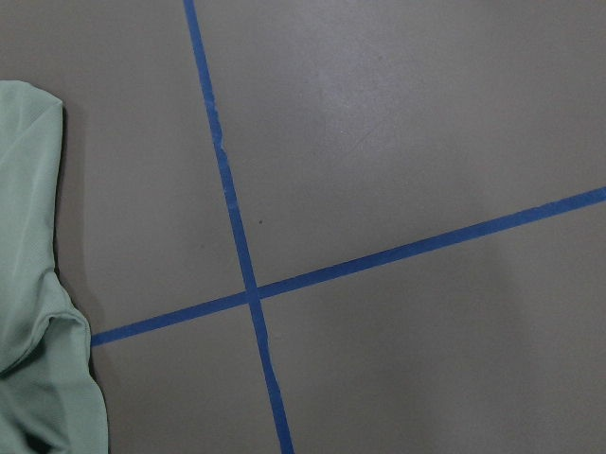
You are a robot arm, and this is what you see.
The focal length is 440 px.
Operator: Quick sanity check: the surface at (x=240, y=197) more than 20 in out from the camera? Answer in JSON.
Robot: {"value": false}
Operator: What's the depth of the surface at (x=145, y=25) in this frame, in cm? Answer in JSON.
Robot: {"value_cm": 43.2}
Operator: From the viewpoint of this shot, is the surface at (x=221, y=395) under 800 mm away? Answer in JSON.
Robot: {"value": true}
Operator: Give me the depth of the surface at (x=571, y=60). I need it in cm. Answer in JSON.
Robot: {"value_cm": 34.6}
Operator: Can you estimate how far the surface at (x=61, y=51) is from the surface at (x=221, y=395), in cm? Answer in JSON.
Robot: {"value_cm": 37.6}
